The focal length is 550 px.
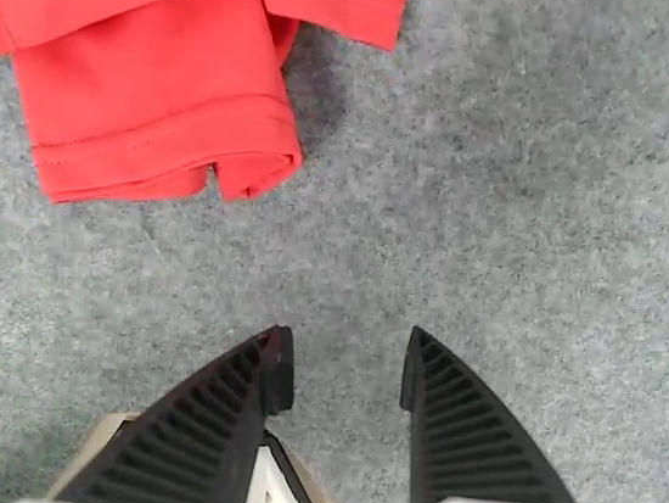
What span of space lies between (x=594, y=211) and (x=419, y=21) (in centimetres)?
11.0

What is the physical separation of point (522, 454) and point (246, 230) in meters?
0.16

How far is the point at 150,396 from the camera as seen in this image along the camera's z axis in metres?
0.24

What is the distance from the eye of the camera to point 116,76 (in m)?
0.18

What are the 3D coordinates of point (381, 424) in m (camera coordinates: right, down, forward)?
(0.022, 0.080, 0.255)

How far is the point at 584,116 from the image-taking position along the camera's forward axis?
0.23m

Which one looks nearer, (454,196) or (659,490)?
(454,196)

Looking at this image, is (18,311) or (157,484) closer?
(157,484)

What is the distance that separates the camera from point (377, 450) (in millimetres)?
258

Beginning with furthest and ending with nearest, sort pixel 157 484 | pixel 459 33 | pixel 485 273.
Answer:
pixel 485 273, pixel 459 33, pixel 157 484

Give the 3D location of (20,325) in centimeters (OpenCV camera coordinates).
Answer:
(-13.2, 3.1, 23.1)

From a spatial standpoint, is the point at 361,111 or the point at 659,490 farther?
the point at 659,490

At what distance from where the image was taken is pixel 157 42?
0.582 ft

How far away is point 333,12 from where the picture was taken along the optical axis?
19.4 cm

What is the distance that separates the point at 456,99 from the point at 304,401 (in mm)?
146

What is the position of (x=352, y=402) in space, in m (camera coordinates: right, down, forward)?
(0.008, 0.069, 0.251)

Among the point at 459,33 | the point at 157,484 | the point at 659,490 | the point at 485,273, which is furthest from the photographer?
the point at 659,490

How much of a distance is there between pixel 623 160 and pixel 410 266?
10.0 cm

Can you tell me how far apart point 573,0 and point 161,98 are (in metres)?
0.16

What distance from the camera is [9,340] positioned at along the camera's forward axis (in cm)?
23.2

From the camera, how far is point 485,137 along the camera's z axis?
227mm

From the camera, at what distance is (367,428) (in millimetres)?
255

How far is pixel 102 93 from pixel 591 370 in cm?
23.6
